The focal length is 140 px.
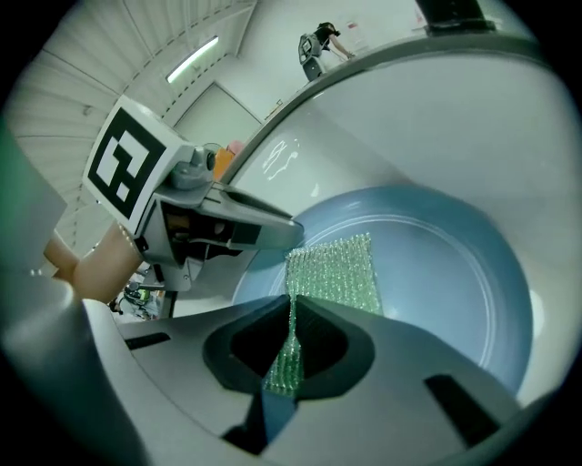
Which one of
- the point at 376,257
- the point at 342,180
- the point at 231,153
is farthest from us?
the point at 231,153

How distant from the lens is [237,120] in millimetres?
3022

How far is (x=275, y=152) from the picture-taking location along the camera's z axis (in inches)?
7.54

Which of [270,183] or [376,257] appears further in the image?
[270,183]

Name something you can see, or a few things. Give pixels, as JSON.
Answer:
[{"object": "plate", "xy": [455, 272]}]

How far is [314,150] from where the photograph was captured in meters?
0.174

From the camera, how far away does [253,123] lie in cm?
322.7

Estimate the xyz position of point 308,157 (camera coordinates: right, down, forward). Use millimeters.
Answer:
(23, -102, 178)

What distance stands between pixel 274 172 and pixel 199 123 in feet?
14.290

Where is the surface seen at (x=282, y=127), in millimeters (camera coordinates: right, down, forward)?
(-15, -155, 181)

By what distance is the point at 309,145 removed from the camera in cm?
17.6

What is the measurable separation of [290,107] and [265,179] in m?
0.114

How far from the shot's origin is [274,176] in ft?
0.634

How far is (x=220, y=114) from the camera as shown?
2.752 meters

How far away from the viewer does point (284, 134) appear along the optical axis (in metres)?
0.184

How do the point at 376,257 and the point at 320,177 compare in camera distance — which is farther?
the point at 320,177

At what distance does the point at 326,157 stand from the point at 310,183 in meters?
0.041

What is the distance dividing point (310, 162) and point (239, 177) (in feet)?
0.359
